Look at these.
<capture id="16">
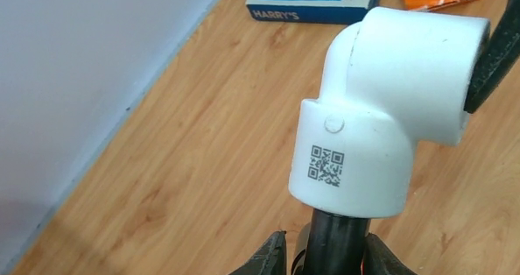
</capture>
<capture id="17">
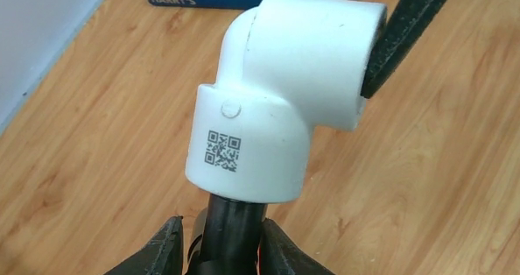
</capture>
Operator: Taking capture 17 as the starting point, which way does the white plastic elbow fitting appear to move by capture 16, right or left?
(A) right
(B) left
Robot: (A)
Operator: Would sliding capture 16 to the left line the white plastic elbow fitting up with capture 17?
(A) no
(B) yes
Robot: (B)
